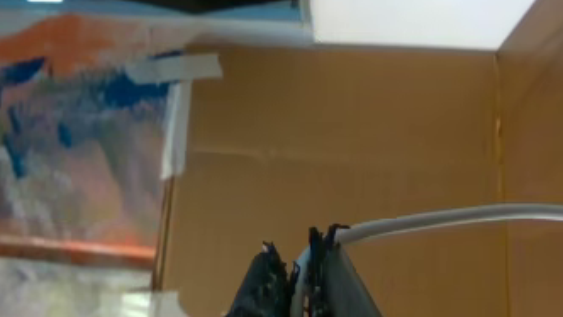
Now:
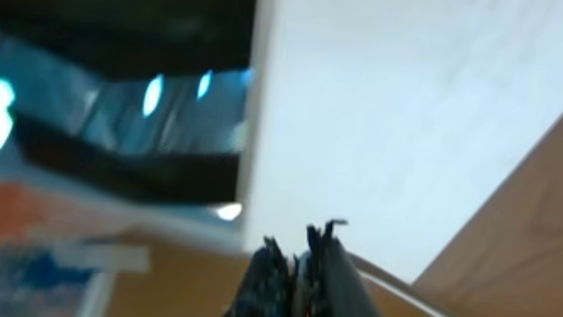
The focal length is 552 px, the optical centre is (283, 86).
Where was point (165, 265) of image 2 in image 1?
[237, 67]
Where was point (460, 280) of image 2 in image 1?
[558, 27]
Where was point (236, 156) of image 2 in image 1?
out of view
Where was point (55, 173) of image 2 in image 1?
out of view
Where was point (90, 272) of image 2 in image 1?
[167, 84]
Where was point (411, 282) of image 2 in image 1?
[497, 47]
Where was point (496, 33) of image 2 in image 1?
out of view
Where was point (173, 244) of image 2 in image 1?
[243, 47]
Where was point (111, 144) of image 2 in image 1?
out of view
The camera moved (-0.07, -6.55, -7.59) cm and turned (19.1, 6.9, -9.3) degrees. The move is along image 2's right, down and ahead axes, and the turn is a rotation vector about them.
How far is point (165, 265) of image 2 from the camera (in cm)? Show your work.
Same point in image 1: (237, 67)
Lens distortion: small
With the camera's turn undone = (237, 67) rotated by (-19.1, -6.9, 9.3) degrees = (153, 243)
Shift in y = 243 - 265 = -22 px
Pixels from centre = 243 - 86 = 157 px
Depth = (focal length × move down - pixels from centre × move ahead) / shift = (552 × (-6.55) - 157 × (-7.59)) / (-22) = (-3615.6 - (-1191.63)) / (-22) = -2423.97 / (-22) = 110.2 cm
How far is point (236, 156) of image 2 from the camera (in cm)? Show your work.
Same point in image 1: out of view, so can't triangulate
Depth by eye ≈ 93.5 cm
